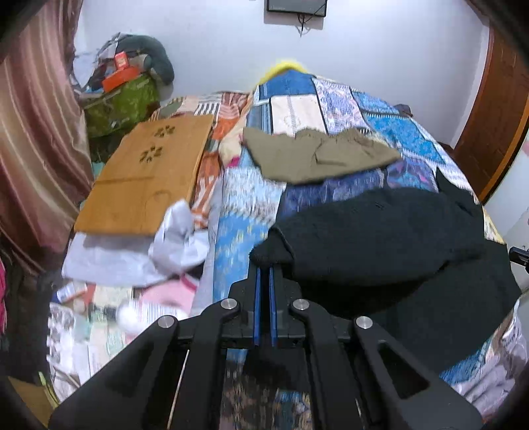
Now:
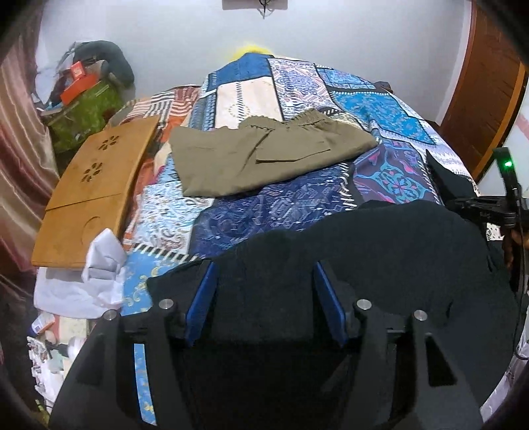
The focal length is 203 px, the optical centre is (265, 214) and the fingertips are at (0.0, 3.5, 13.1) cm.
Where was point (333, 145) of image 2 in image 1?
[371, 156]
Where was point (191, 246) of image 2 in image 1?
[278, 213]
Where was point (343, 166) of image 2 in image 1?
[379, 171]
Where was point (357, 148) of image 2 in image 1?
[388, 160]
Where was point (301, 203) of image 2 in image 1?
[354, 193]
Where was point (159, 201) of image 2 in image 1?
[245, 180]
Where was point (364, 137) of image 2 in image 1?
[392, 153]
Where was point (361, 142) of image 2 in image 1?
[390, 156]
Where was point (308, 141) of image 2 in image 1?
[353, 151]
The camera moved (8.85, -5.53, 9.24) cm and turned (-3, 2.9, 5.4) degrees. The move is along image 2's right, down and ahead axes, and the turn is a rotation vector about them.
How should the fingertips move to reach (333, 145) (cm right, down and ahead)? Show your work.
Same point in image 1: (371, 156)
Lens distortion: too large to triangulate
Depth ≈ 28.9 cm
Right of the camera ≈ 10.6 cm
Down from the camera ≈ -10.6 cm
From the fingertips = (right, down, depth) - fingertips = (10.6, -10.6, 28.9) - (0.0, 3.5, 13.1) = (10.6, -14.1, 15.8) cm
Between the fingers? no
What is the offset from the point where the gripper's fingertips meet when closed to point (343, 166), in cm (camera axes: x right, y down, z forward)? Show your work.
Same point in image 1: (379, 171)
Lens distortion: too large to triangulate
Depth ≈ 25.3 cm
Right of the camera ≈ 10.5 cm
Down from the camera ≈ -6.4 cm
From the fingertips = (right, down, depth) - fingertips = (10.5, -6.4, 25.3) - (0.0, 3.5, 13.1) = (10.5, -9.9, 12.2) cm
Between the fingers? no
